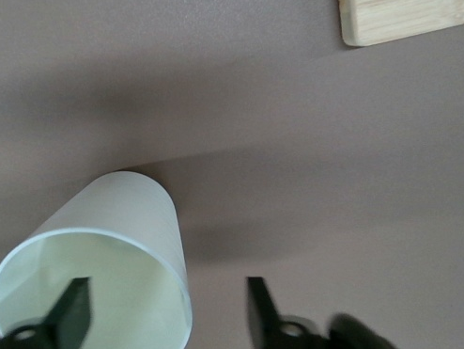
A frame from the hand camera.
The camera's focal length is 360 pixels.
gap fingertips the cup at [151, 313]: 15 millimeters
